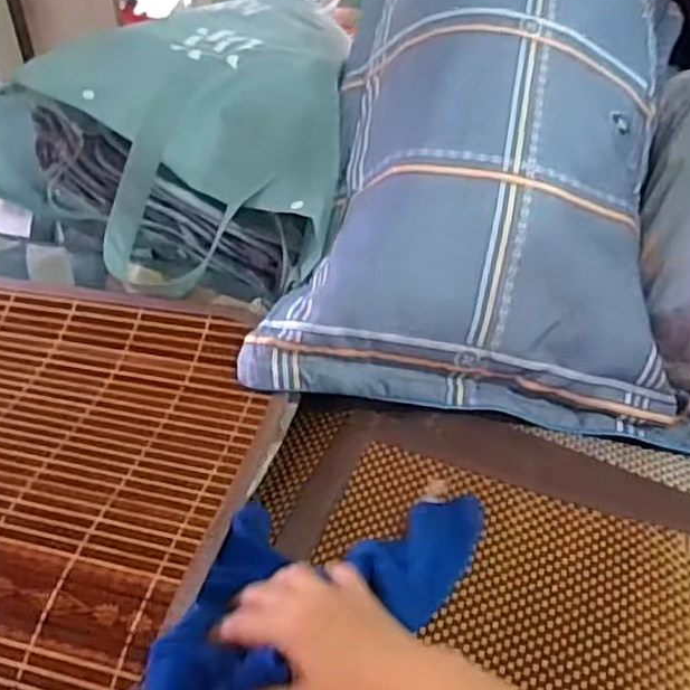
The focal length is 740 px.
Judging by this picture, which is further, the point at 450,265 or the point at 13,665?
the point at 450,265

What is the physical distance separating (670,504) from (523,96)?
1.197ft

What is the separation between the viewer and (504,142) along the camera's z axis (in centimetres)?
66.5

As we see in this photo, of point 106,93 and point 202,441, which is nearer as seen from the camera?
point 202,441

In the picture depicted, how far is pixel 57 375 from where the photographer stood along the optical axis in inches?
26.34

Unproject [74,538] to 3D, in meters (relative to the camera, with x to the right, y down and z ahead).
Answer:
(-0.197, 0.141, 0.517)

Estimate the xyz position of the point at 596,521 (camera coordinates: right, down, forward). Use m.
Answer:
(0.192, 0.138, 0.581)

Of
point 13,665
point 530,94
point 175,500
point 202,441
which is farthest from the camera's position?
point 530,94

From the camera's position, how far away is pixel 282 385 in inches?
25.21

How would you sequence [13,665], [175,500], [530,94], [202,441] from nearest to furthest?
[13,665] < [175,500] < [202,441] < [530,94]

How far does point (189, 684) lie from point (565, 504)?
323 mm

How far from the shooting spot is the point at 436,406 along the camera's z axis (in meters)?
0.66

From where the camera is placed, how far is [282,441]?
2.118ft

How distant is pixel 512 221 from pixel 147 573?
403 millimetres

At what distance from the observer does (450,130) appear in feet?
2.21

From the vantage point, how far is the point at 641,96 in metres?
0.75

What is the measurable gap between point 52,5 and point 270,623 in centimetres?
103.1

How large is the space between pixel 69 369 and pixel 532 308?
41.6 cm

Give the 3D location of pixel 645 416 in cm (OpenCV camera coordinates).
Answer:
(25.3, 6.3, 65.3)

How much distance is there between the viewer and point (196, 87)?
2.480 ft

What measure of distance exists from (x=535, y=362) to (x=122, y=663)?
40.6 cm

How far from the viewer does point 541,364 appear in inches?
25.50

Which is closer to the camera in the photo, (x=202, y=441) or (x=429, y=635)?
(x=429, y=635)
